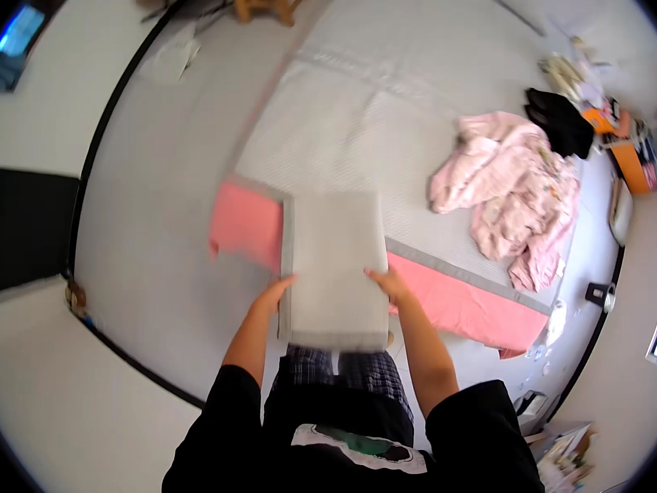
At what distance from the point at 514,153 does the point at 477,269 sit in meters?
0.453

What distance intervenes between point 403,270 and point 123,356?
178.5 cm

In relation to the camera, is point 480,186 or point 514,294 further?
point 514,294

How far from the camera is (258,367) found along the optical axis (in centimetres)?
42.5

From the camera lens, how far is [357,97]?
27.35 inches

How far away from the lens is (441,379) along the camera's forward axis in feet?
1.107

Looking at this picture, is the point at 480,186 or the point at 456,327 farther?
the point at 456,327

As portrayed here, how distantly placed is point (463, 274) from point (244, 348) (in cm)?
70.5

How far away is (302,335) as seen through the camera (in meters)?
0.540

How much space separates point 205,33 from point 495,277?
2040 millimetres

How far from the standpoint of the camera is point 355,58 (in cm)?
66.7

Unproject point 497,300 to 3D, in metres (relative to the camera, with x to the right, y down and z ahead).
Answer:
(0.640, 0.213, 0.785)

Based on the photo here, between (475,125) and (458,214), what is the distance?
316 mm

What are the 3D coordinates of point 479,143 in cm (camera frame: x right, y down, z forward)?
(49.6, -33.3, 66.8)

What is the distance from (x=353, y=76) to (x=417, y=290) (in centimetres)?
73.4

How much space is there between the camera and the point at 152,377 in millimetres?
1123

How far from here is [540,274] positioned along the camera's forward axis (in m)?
0.743

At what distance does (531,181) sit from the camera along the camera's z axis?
26.83 inches

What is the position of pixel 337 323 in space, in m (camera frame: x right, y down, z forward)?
(0.019, 0.167, 0.525)

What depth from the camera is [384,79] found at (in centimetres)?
71.1
